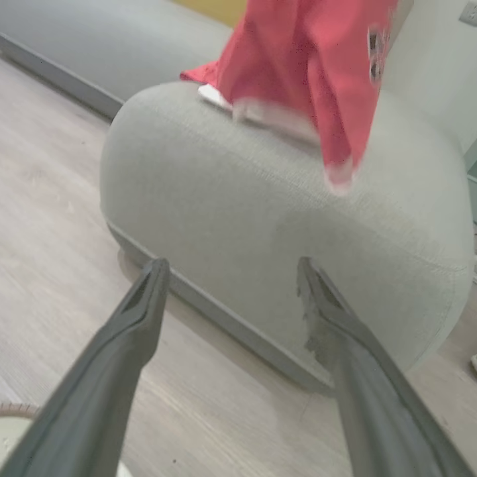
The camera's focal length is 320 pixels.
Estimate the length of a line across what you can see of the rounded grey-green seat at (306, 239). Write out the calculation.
True span: about 56.7 cm
Opposite edges: (110, 228), (473, 250)
Apparent span = sqrt((473 - 110)^2 + (250 - 228)^2) = 364 px
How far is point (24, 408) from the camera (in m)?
0.303
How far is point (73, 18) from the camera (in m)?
1.043
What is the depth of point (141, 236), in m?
0.558
